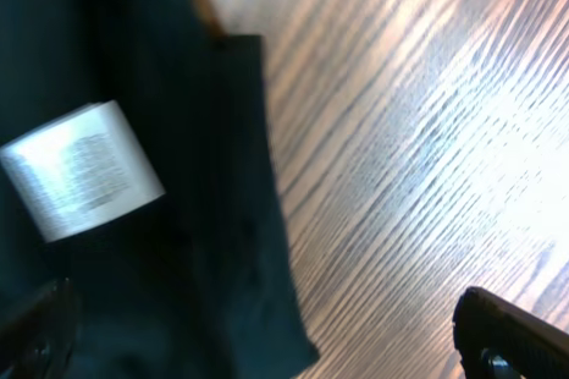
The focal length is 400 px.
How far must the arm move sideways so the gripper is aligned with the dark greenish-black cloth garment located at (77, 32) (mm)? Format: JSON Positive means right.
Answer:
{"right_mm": -79}
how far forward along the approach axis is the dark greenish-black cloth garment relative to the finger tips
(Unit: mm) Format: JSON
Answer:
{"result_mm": 98}
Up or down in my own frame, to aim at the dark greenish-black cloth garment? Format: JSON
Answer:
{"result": "up"}
